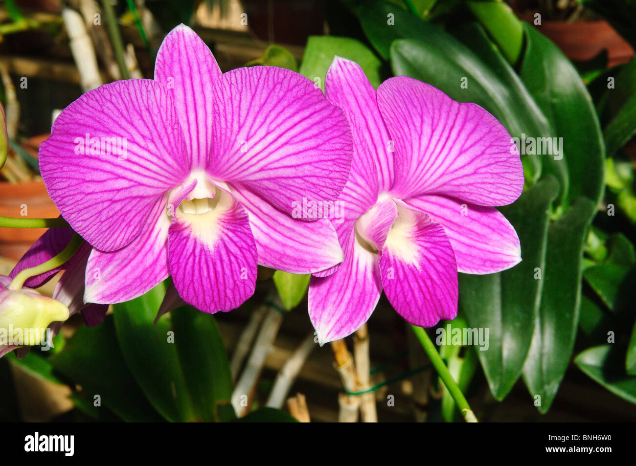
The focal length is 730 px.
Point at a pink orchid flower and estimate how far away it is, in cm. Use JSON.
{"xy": [197, 177], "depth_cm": 17.3}
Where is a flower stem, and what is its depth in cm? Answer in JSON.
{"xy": [444, 374], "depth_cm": 18.1}
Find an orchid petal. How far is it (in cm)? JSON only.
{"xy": [105, 173], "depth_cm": 16.0}
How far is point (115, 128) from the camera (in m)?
0.16
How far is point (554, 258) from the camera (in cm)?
26.7
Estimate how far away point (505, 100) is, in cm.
26.2
